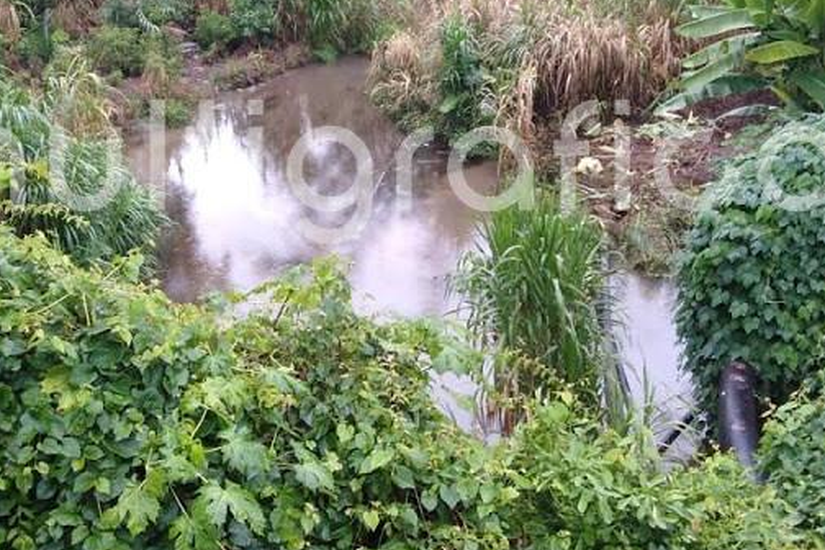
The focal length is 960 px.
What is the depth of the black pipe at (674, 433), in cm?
432.6
